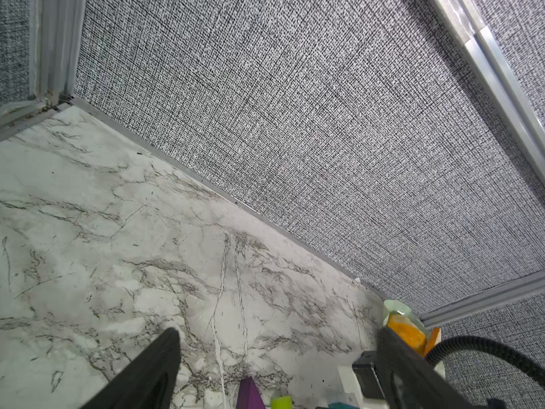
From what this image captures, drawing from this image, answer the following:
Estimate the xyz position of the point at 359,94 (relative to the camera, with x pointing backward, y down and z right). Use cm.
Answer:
(-41.0, -18.3, 15.6)

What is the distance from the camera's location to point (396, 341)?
0.253 ft

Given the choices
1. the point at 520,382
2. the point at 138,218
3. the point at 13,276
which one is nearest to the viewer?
the point at 13,276

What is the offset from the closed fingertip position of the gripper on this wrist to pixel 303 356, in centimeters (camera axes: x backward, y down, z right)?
(-31.0, 20.1, 5.6)

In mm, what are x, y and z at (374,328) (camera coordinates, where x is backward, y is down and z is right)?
(-580, 299, 262)

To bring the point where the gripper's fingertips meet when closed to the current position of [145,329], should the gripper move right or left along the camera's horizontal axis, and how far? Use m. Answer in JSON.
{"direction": "left", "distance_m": 0.159}

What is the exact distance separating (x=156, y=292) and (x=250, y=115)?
1.064ft

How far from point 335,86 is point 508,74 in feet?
0.817

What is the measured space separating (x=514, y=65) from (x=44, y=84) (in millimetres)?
762

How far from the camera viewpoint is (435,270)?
0.661 m

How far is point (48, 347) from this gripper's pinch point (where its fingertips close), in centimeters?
27.3

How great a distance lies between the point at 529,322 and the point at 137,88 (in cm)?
108.4

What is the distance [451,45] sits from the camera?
358 millimetres

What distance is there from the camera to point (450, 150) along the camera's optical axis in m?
0.454

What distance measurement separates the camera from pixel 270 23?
35.8cm

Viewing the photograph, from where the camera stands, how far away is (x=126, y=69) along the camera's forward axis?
0.405 metres

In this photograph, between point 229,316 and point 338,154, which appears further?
point 338,154

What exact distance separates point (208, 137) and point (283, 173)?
0.174 metres

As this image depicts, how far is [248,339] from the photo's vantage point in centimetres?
35.9

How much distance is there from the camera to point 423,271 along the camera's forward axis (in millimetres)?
665

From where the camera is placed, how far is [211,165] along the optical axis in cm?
50.3

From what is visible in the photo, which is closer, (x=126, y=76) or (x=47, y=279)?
(x=47, y=279)

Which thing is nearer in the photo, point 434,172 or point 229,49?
point 229,49

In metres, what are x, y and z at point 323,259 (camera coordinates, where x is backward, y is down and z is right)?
(-0.607, 0.139, 0.137)

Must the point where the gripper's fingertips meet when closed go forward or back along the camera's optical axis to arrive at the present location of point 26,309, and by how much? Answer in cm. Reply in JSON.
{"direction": "forward", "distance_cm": 13.9}

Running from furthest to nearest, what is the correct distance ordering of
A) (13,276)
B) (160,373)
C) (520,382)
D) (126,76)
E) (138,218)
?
(520,382)
(126,76)
(138,218)
(13,276)
(160,373)

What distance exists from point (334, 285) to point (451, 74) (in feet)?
1.516
